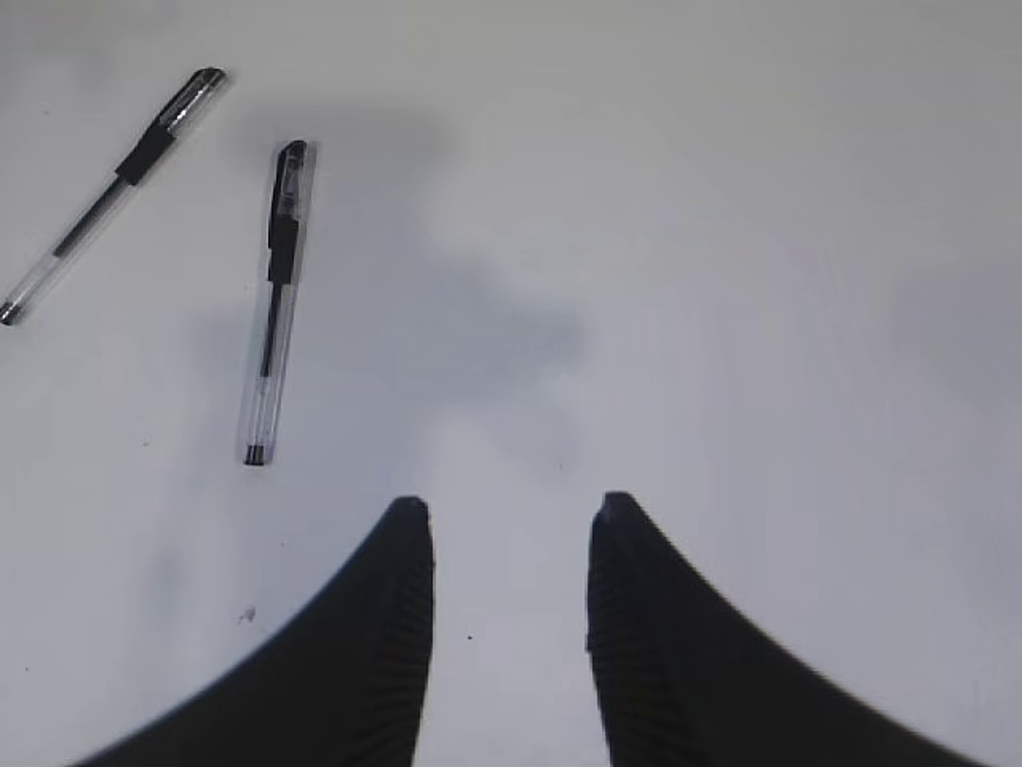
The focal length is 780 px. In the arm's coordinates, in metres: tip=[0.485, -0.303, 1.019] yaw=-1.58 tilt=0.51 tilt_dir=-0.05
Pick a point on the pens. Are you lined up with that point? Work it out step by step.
Pens: at (273, 318)
Where the gripper would land: (485, 452)
Error right in the image ≈ -0.095 m
Error up in the image ≈ 0.061 m
Image right, in the arm's axes = (cos(yaw), sin(yaw)) = (cos(-1.58), sin(-1.58)) = (-0.009, -1.000)
Image up, in the arm's axes = (-sin(yaw), cos(yaw)) = (1.000, -0.009)
Move = error right × image right + error up × image up = -0.095 × (-0.009, -1.000) + 0.061 × (1.000, -0.009) = (0.062, 0.094) m
Goal = tip + move = (0.485, -0.303) + (0.062, 0.094) = (0.547, -0.209) m
Length of the move = √(0.062² + 0.094²) = 0.113 m
Lined up (within 0.02 m)? 0.113 ≥ 0.02, so no
